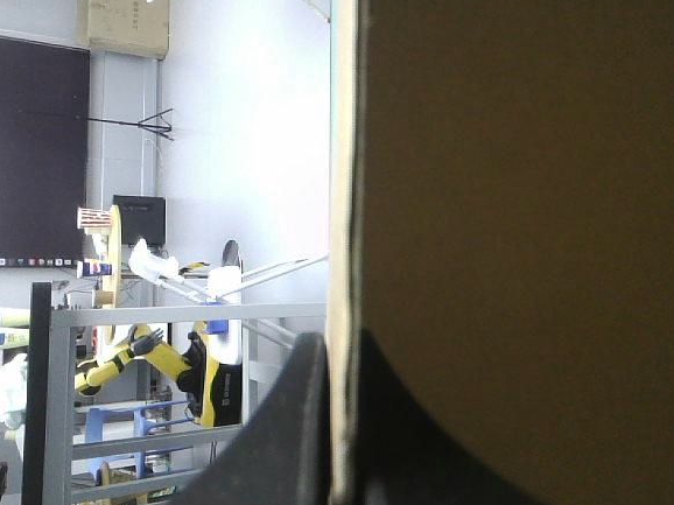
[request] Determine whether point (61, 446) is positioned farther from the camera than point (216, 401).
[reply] no
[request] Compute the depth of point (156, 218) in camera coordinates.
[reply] It's about 4.94 m away.
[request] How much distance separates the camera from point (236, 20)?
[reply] About 3.54 m.
